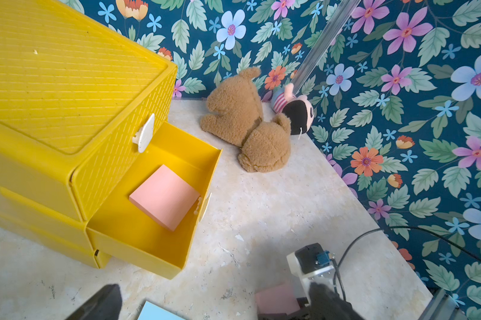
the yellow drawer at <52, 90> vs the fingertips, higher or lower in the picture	higher
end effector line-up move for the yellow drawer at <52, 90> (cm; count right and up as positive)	(-13.6, 7.6)
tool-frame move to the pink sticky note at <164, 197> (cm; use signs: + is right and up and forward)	(-7.8, -6.6, 19.1)
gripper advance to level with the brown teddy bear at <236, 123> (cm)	41.7
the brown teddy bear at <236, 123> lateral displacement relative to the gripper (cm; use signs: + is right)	4.4
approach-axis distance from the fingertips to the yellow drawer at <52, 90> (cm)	11.6
